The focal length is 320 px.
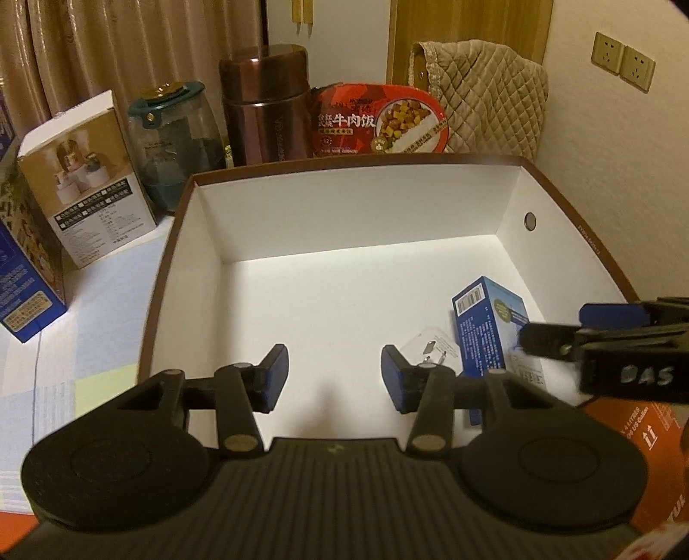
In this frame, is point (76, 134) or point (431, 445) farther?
point (76, 134)

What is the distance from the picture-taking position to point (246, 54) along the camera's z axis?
305mm

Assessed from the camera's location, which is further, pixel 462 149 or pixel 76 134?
pixel 462 149

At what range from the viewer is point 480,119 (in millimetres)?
538

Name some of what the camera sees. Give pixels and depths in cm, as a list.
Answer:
- brown flask [267,103]: 32.6 cm
- quilted bag [486,99]: 51.6 cm
- red beef-rice meal box [379,120]: 41.8 cm

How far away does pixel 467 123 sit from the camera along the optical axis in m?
0.54

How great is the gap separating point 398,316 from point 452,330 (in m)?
0.05

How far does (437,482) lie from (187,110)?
399mm

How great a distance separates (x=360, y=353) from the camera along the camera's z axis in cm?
27.6

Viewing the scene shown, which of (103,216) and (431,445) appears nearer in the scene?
(431,445)

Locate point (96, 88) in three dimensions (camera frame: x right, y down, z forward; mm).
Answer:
(-883, -680, 786)

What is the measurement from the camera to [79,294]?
0.31 metres

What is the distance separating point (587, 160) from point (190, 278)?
892mm

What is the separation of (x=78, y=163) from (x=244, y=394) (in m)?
0.35

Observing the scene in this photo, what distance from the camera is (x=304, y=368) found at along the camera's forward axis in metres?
0.27

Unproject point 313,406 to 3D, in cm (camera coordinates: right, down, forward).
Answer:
(-1.8, 10.8, 24.4)

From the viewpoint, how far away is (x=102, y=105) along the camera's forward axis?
0.837 feet

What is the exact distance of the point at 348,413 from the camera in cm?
24.1
